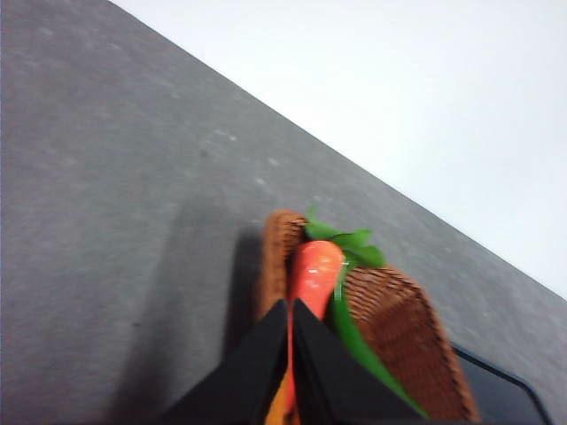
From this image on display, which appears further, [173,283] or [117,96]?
[117,96]

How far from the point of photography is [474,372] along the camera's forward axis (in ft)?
1.624

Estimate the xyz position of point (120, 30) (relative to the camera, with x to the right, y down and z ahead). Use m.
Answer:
(-0.255, -0.266, 0.594)

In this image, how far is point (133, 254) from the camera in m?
0.306

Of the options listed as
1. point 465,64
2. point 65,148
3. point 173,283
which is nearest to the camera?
point 173,283

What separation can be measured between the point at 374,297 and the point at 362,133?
451 mm

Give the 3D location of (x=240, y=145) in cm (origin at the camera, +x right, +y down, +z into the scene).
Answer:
(-7.6, -9.2, 55.9)

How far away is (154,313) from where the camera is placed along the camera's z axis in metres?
0.280

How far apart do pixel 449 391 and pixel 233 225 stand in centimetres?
24.6

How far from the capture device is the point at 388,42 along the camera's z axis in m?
0.692

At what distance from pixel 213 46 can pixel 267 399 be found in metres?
0.695

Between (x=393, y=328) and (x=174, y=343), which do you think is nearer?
(x=174, y=343)

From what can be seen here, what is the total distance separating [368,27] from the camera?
0.679 m

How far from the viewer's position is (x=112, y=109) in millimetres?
430

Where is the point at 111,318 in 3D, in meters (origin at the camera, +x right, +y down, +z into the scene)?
(-0.117, 0.068, 0.258)

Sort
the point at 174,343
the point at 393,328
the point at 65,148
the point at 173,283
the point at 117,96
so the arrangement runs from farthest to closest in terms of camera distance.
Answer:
the point at 117,96 > the point at 393,328 > the point at 65,148 > the point at 173,283 > the point at 174,343

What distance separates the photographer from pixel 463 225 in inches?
36.76

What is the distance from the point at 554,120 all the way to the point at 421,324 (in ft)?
2.050

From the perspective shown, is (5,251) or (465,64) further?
(465,64)

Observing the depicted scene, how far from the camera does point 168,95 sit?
21.12 inches

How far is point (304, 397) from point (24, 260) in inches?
9.11

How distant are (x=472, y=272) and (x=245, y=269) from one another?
0.561 metres

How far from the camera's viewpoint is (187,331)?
0.938ft
